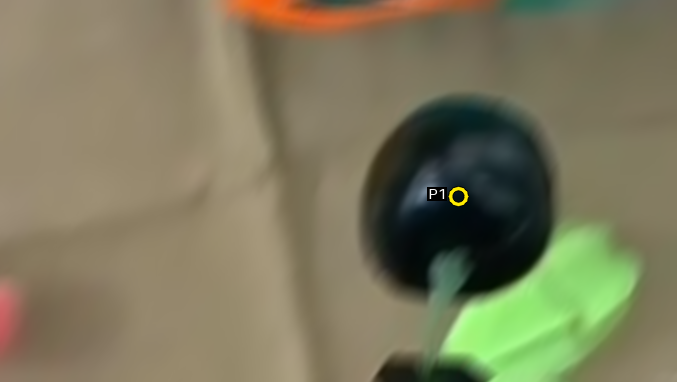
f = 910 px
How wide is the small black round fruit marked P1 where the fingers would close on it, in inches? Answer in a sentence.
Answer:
The real-world width of the small black round fruit marked P1 is close to 0.9 inches.
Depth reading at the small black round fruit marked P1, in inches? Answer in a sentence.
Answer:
From the lens, the small black round fruit marked P1 is about 4.1 inches away.
